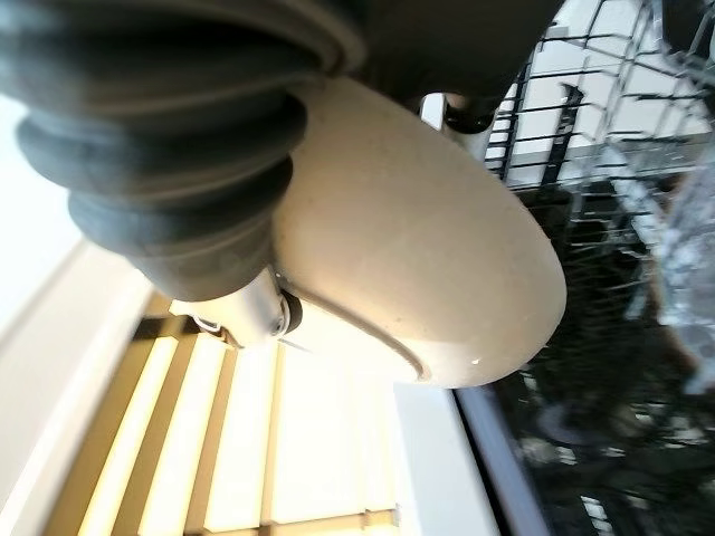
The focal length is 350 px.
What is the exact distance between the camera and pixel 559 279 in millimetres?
124

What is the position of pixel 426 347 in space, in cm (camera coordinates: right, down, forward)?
(2.9, 2.1, 11.8)

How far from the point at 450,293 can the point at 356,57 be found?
0.232 ft

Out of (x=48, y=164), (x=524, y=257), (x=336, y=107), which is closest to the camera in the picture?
(x=48, y=164)

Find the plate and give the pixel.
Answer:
(426, 258)

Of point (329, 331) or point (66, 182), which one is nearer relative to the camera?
point (66, 182)

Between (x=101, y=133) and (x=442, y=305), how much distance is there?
0.095m

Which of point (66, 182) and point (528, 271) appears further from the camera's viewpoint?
point (528, 271)

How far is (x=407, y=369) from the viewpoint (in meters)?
0.123

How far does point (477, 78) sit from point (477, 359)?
88 mm

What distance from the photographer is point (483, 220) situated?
3.78 inches

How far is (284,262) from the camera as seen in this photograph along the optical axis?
0.339 feet

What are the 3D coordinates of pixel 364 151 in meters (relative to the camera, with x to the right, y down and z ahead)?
(0.006, -0.033, 0.089)

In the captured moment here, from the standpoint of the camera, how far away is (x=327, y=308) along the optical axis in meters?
0.109

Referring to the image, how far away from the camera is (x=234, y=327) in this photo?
0.091 m

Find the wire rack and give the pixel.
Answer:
(581, 133)

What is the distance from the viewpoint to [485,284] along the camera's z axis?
0.363 feet

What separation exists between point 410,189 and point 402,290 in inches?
1.22

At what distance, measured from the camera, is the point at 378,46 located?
71 mm
